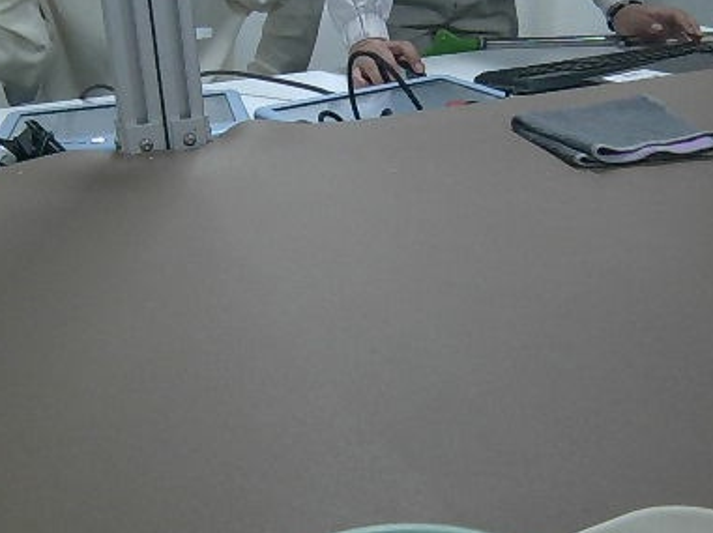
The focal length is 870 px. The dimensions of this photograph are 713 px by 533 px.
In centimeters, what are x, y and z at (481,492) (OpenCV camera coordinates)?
(4.3, 7.8, 29.6)

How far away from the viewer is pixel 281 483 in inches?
11.97

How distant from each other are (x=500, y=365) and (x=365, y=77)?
38.17 inches

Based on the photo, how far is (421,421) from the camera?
33.6 centimetres

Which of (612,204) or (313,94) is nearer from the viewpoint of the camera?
(612,204)

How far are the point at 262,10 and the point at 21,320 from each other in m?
1.40

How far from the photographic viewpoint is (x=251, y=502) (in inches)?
11.65

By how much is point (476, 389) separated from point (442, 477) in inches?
2.34

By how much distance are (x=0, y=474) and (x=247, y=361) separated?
0.361 ft

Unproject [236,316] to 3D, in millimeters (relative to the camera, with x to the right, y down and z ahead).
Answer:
(-58, 24, 421)

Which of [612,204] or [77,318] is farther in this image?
[612,204]

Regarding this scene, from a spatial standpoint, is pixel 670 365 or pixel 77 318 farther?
pixel 77 318

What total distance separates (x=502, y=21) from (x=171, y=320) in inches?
63.13

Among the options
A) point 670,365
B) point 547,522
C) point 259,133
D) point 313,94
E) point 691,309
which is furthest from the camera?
point 313,94

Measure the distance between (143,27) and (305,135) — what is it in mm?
149

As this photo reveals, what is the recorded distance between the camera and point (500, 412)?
1.117ft

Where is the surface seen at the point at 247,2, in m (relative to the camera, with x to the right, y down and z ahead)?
(-0.210, -0.511, 1.699)

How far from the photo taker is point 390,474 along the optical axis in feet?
1.01

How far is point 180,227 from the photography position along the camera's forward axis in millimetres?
530

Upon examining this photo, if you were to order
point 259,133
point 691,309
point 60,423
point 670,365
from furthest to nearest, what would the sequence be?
point 259,133 > point 691,309 > point 670,365 > point 60,423

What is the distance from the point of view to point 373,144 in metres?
0.67

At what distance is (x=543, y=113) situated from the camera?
0.70 meters

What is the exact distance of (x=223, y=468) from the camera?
1.026 feet
